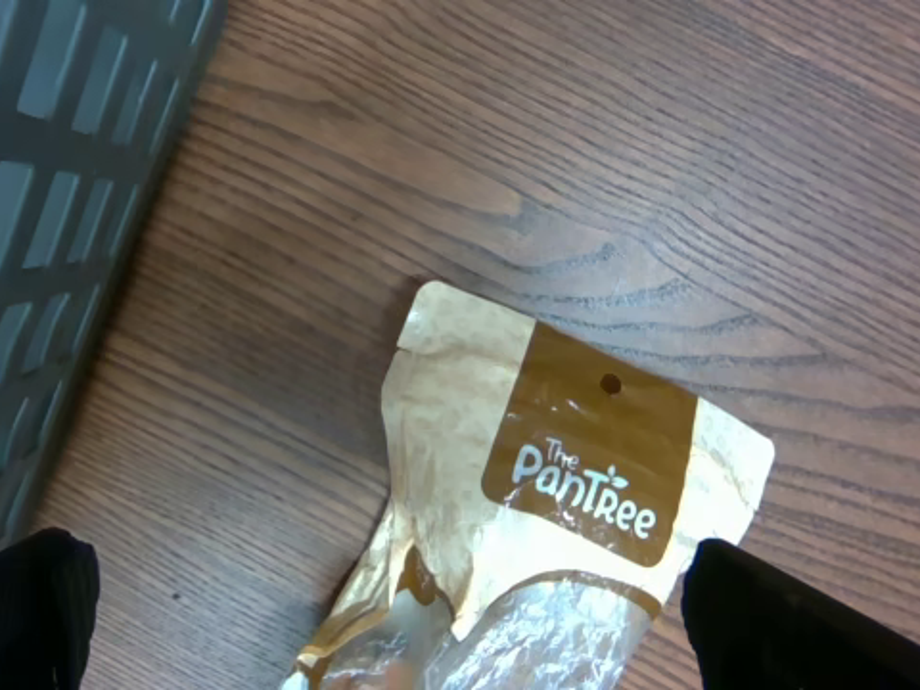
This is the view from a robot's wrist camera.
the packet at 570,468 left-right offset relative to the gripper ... right: 63 millimeters
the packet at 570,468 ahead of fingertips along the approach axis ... 99 millimeters
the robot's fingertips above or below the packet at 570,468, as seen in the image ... below
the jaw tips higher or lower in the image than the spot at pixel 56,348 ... lower
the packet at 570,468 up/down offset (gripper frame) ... down: 57 millimeters
